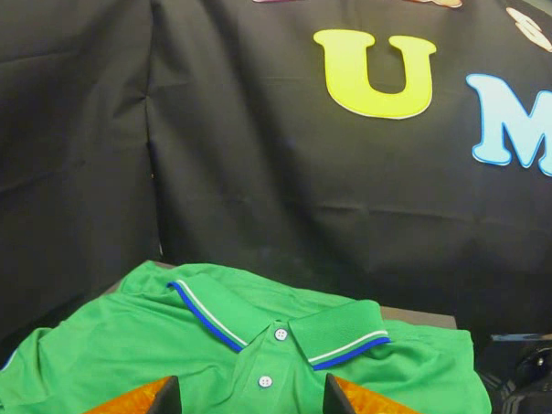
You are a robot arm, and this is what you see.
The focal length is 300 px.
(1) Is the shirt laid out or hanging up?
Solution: The shirt is laid out flat.
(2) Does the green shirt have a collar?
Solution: Yes, it does.
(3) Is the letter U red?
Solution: No, it's yellow.
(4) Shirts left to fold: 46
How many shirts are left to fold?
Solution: 46 shirts
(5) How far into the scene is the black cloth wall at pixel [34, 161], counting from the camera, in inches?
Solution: 20.4
